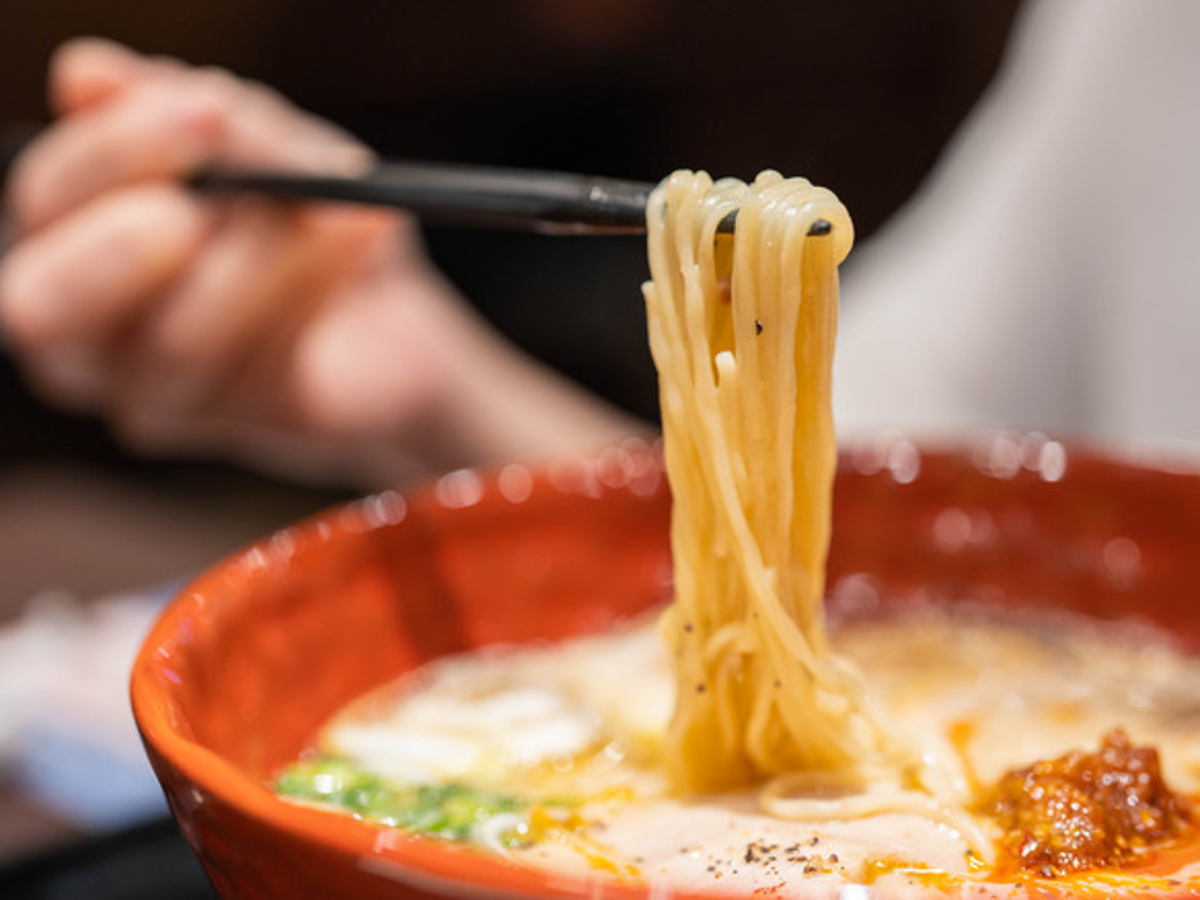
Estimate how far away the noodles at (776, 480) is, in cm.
47.4
